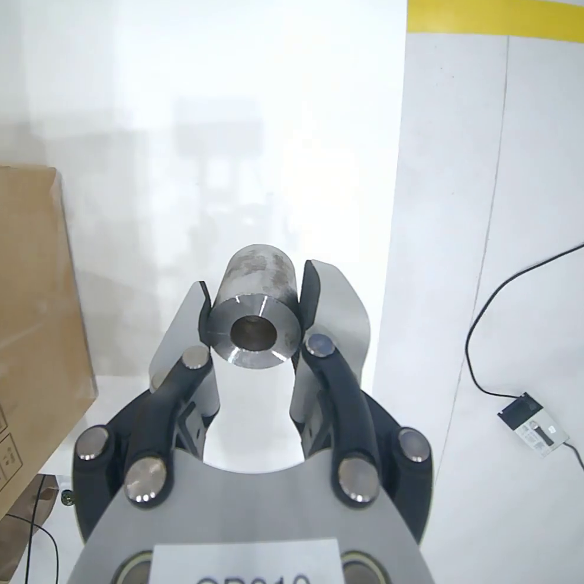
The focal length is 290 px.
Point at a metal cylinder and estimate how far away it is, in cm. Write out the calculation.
Position in the image: (254, 324)
Edge pixels: (210, 311), (297, 302)
Size in the image = √((297 − 210)² + (311 − 302)²) = 87 px
True size ≈ 3.3 cm
Distance = focal length × true size / size in the image = 290 × 3.3 / 87 = 11.0 cm
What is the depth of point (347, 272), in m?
0.261
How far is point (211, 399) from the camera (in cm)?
9.1
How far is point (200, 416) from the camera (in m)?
0.087
